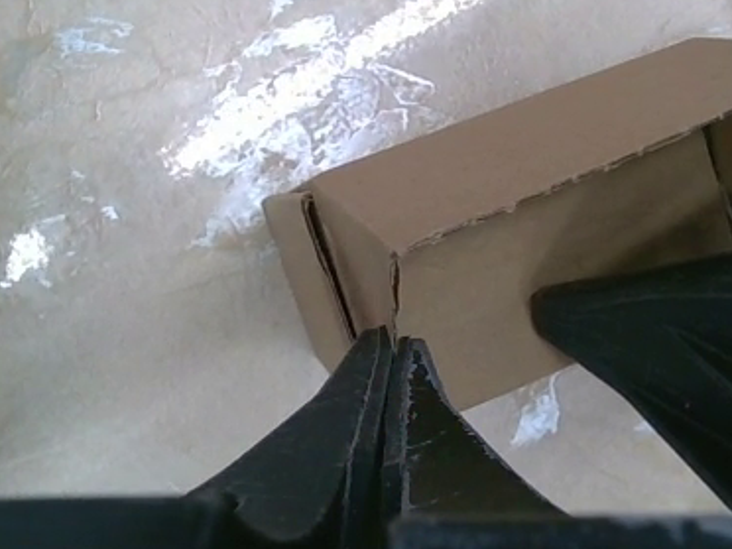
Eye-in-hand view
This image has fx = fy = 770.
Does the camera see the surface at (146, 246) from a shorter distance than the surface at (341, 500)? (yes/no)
no
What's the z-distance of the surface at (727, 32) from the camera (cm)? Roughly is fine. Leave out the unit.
30
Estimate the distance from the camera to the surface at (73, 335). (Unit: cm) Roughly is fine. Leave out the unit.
26
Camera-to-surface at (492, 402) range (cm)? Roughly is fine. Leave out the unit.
29
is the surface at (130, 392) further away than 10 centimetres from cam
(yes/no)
yes
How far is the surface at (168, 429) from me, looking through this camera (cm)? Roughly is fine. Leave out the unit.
27
